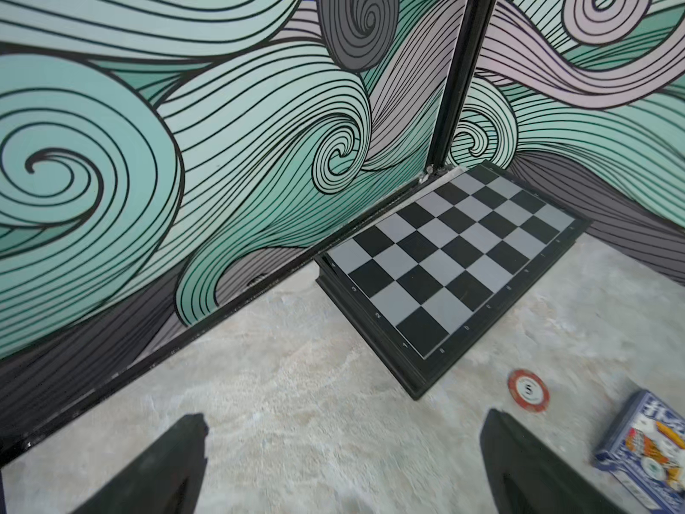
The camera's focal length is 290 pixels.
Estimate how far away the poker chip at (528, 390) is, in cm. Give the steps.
True span ≈ 3.8 cm
Edges: (515, 402), (542, 380)
Span in pixels = sqrt((542 - 515)^2 + (402 - 380)^2) = 35 px
Depth = focal length * true span / span in pixels = 290 * 3.8 / 35 = 31.5 cm
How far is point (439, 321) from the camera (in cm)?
30.2
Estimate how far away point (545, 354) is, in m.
0.324
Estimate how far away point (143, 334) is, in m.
0.341
